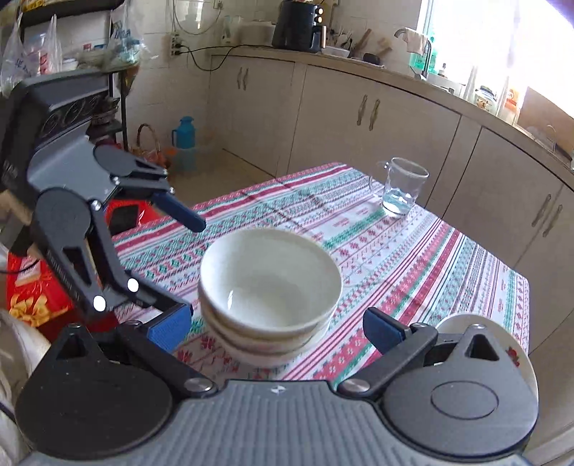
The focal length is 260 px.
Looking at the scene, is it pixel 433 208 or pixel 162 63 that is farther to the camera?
pixel 162 63

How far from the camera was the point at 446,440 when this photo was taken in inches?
1.23

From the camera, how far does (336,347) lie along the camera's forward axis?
0.258 m

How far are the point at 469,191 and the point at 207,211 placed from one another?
3.056 feet

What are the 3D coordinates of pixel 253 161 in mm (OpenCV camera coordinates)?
(-152, -535, 1615)

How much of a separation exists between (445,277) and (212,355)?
1.183 ft

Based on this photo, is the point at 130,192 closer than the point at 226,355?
Yes

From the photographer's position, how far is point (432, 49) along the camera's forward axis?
2.952 ft

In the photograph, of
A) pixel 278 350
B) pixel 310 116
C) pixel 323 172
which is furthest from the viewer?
pixel 310 116

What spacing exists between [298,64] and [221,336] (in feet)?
4.369

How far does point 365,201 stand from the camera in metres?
0.513

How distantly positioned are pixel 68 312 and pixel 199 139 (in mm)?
1617

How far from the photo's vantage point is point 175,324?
0.385 feet

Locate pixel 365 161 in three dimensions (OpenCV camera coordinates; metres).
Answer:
(0.384, -0.375, 1.092)

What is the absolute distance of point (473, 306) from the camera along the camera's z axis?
1.062ft

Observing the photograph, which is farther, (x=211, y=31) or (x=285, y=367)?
(x=211, y=31)

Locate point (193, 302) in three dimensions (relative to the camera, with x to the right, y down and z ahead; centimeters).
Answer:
(-9.3, 6.0, 27.8)

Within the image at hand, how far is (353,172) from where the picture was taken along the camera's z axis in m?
0.620

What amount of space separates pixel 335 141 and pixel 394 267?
0.948 m

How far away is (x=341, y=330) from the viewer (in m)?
0.276

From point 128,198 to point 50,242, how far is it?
0.099 metres

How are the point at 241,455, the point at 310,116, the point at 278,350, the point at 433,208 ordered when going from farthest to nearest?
the point at 310,116
the point at 433,208
the point at 278,350
the point at 241,455

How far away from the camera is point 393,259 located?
385 millimetres
